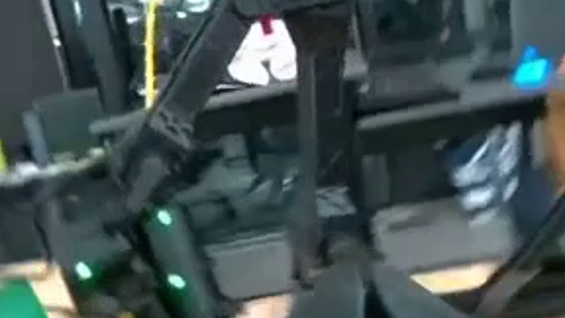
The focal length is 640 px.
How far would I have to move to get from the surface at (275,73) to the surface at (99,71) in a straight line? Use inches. 12.0 in
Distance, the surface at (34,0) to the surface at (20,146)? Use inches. 49.8 in
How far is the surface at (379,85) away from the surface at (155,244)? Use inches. 22.6 in
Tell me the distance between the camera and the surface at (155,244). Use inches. 22.8 in
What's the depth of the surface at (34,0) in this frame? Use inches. 130.3 in
